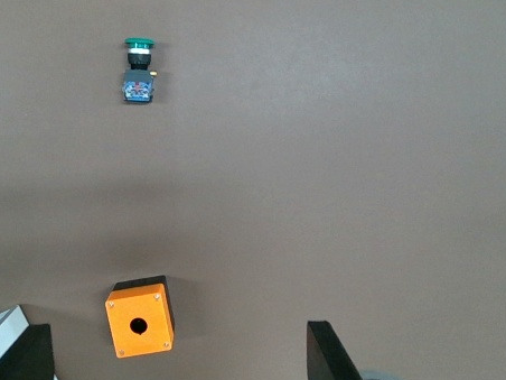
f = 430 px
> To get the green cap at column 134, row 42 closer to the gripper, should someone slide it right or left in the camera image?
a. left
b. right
b
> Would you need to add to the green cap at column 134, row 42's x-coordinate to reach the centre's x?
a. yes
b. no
a
